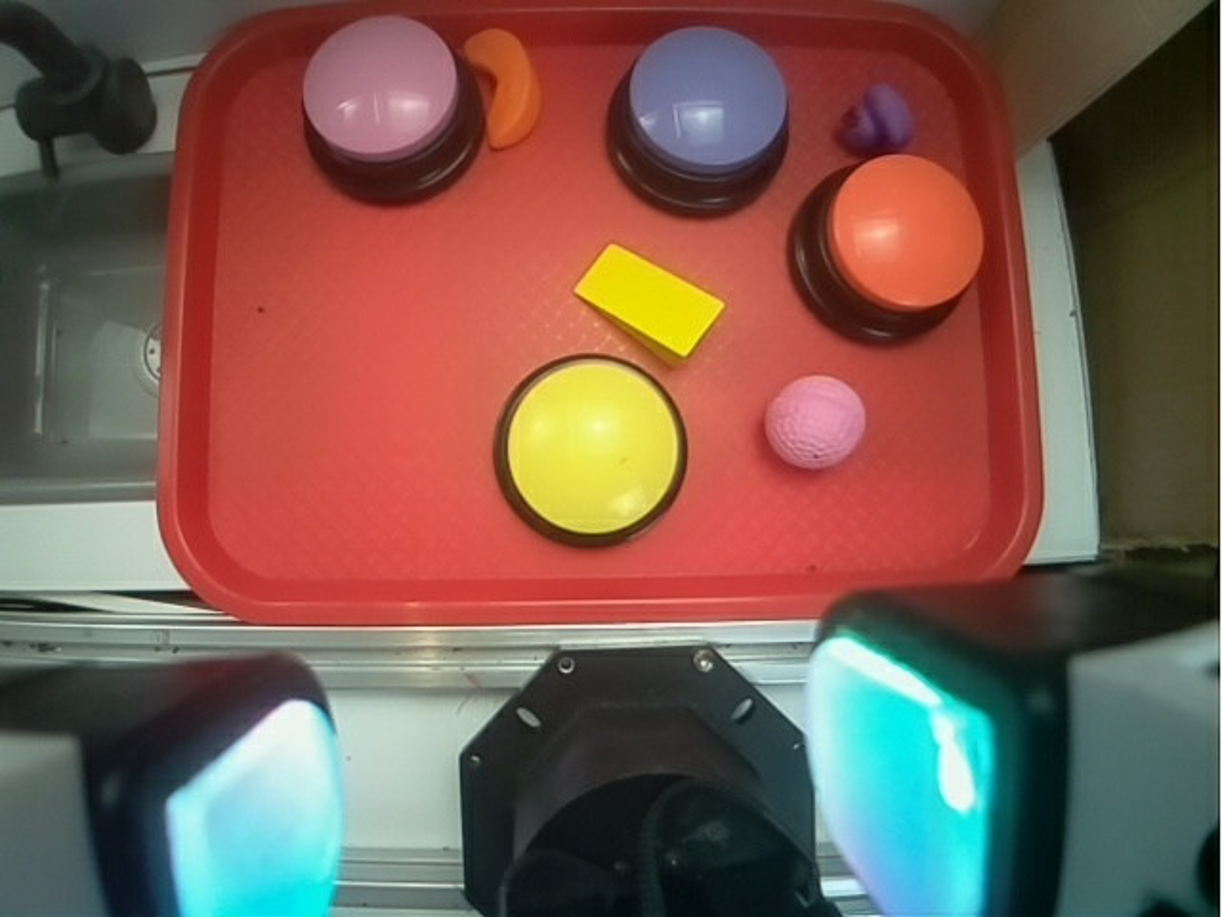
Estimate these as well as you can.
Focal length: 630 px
[request] Should the pink ball be slid right or left to be centred horizontally, assuming the camera doesn't move?
[reply] left
[request] The location of the red tray near x=212, y=344: how do I move the yellow button near x=589, y=449 there, using the camera's left/right, up/down and forward/back? Give it in cm.
[reply] left 18.1 centimetres, up 5.2 centimetres, forward 4.0 centimetres
[request] I'm curious, is the pink ball narrower than 8 centimetres? Reply YES or NO.
[reply] YES
